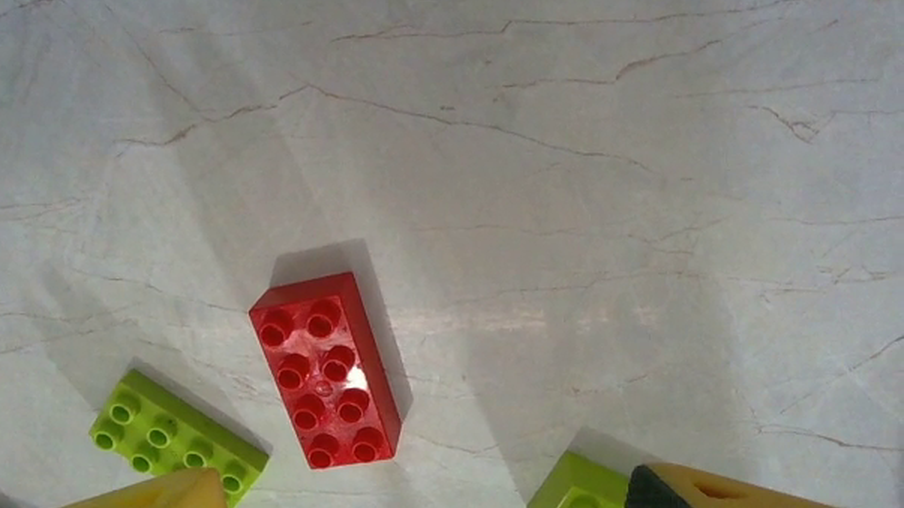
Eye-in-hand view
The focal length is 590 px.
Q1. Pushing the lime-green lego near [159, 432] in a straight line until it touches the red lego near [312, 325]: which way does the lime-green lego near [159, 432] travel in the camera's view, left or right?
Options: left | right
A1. right

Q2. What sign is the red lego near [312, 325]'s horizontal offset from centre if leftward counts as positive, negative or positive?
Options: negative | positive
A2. positive

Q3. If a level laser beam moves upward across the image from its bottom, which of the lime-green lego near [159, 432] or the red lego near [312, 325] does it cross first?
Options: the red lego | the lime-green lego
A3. the lime-green lego

